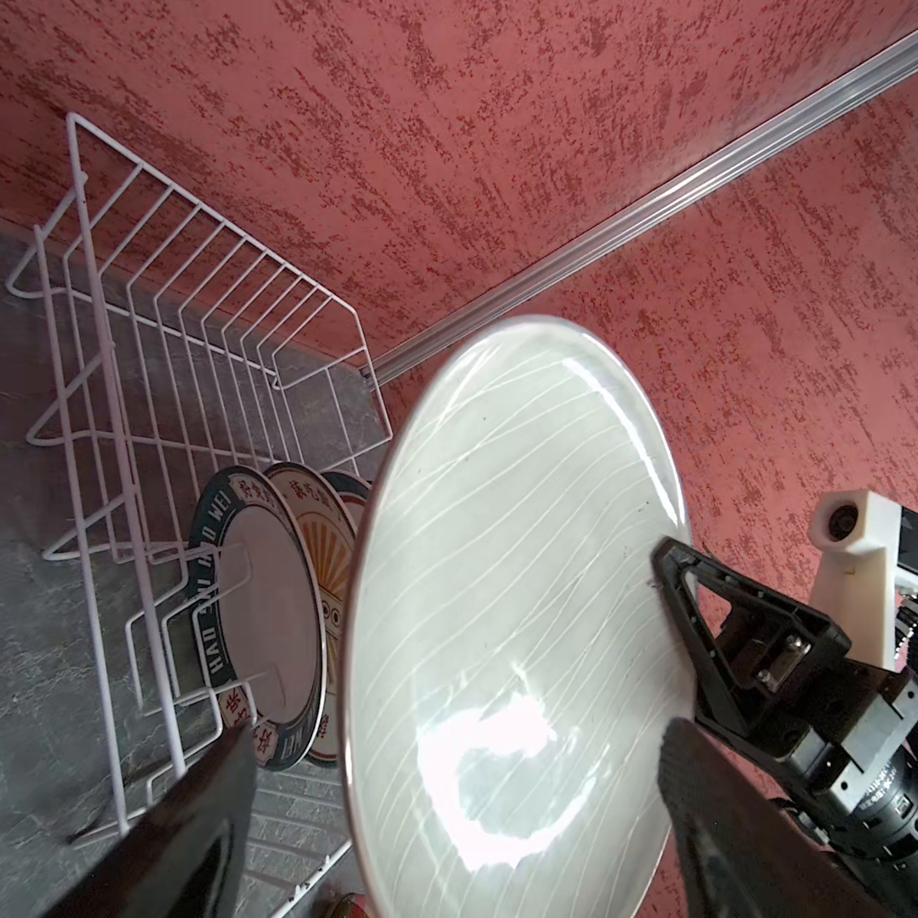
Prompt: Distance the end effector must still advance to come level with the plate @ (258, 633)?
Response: Approx. 19.7 cm

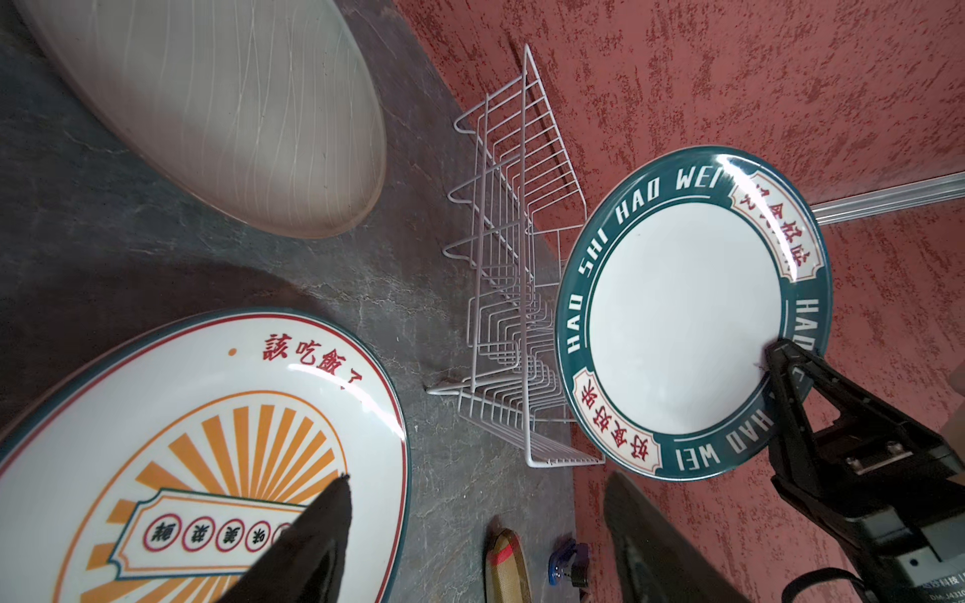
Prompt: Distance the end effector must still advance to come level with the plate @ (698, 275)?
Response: Approx. 12.8 cm

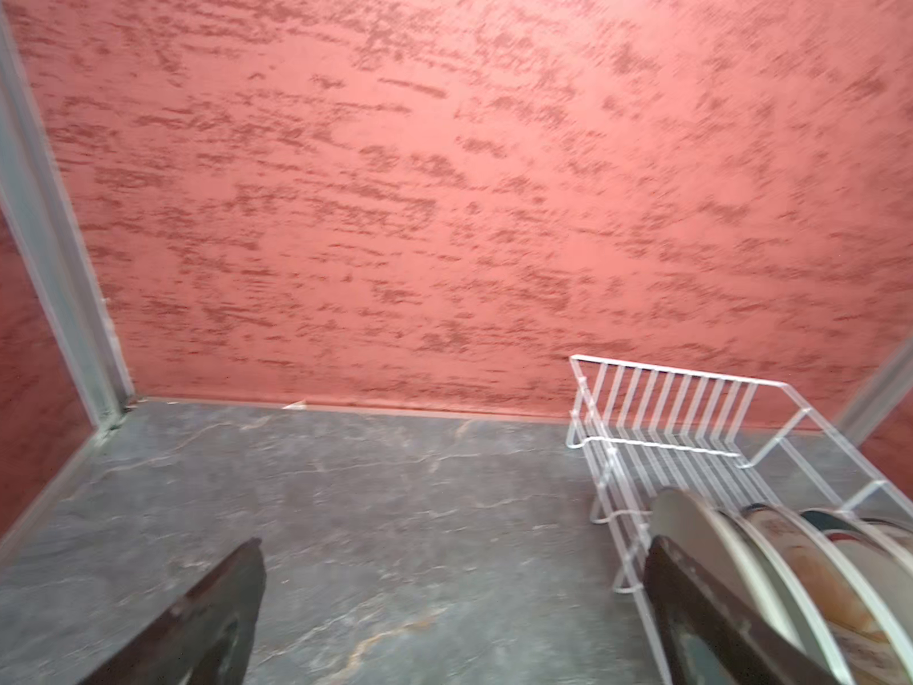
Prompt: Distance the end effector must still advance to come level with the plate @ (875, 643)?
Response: Approx. 7.3 cm

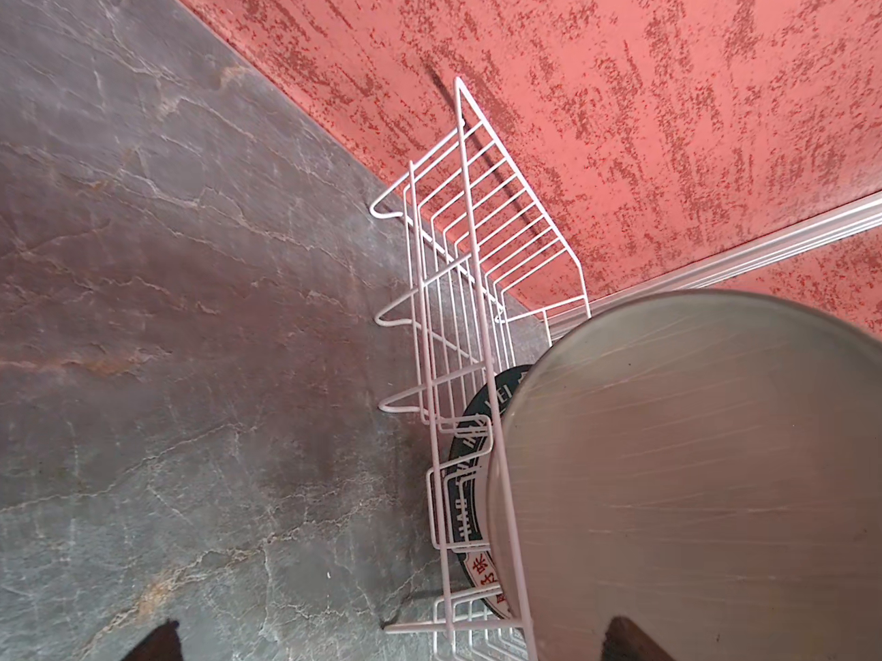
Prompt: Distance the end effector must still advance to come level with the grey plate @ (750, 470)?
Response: Approx. 10.4 cm

